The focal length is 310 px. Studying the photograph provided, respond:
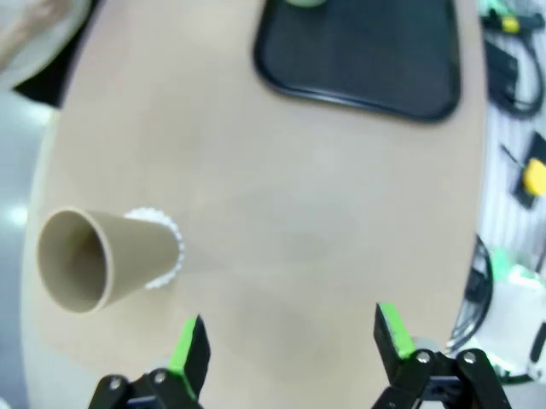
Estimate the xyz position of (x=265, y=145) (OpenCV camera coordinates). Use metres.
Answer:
(-0.007, -0.074, 0.352)

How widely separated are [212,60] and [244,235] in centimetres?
22.5

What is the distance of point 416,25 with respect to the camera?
0.34 metres

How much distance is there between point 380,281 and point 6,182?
1764 mm

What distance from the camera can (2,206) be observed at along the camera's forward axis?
46.98 inches

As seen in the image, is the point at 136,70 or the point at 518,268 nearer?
the point at 136,70

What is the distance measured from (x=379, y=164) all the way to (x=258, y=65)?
0.18m

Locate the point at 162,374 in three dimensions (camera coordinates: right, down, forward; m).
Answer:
(-0.035, 0.052, 0.084)

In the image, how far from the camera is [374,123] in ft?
1.12

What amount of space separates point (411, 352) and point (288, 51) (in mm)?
355

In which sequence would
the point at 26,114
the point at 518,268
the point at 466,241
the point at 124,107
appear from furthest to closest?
the point at 26,114 → the point at 518,268 → the point at 124,107 → the point at 466,241

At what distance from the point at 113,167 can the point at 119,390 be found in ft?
1.17

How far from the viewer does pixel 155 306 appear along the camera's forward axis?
361 mm

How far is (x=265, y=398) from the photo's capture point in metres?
0.34

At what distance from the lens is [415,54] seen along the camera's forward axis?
1.097 ft

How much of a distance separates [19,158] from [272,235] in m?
1.64

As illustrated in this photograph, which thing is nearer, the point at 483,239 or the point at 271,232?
the point at 271,232

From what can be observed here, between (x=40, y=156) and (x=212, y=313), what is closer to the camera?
(x=212, y=313)

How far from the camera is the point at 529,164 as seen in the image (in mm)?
426

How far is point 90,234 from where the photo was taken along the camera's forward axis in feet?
0.87

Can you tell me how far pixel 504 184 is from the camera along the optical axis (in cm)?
45.0

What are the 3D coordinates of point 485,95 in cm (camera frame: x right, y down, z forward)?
(28.2, -15.2, 32.5)

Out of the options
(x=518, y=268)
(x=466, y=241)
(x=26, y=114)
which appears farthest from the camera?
(x=26, y=114)
